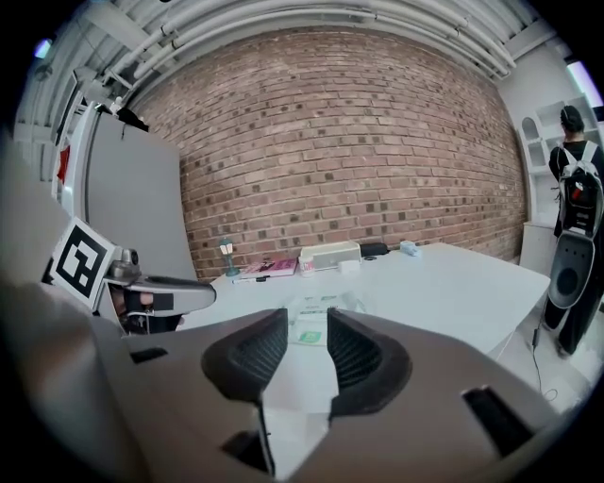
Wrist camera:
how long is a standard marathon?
A standard marathon is about 42.2 km long.
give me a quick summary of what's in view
A fisheye view past two dark gripper fingers shows a white table with a few items on it against a brick wall, with another gripper bearing a square marker on the left and a person wearing a backpack-like rig on the right.
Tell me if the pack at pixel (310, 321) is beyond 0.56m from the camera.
no
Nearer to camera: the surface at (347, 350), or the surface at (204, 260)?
the surface at (347, 350)
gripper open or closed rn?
Open, with a gap between the fingers.
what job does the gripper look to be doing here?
It seems to be reaching for a white and green plastic packet on the table.
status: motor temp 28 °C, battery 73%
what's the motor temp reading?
The motor temp is 28 °C.
